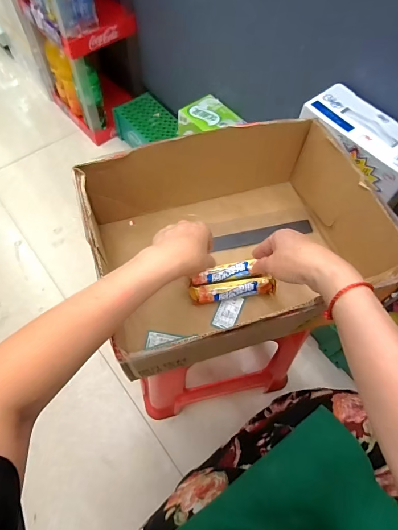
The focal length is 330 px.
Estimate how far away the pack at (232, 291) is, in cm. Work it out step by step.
Edges: (190, 296), (276, 283)
Real size ≈ 13.2 cm
Apparent size = √((276 - 190)² + (296 - 283)²) = 87 px
Distance from the camera = focal length · real size / apparent size = 330 · 13.2 / 87 = 50.1 cm
